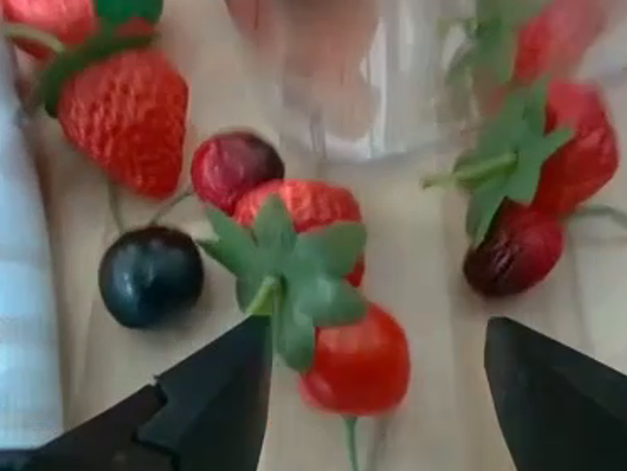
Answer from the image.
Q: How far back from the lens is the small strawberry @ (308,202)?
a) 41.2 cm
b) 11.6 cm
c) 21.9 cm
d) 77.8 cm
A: b) 11.6 cm
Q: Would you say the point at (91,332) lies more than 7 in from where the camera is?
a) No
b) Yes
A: a) No
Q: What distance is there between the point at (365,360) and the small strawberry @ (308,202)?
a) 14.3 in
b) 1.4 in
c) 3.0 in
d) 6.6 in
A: b) 1.4 in
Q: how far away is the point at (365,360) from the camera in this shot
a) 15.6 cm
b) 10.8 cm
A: b) 10.8 cm
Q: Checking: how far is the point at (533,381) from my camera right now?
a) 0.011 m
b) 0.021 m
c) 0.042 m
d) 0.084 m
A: d) 0.084 m
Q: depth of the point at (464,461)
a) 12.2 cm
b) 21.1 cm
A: a) 12.2 cm
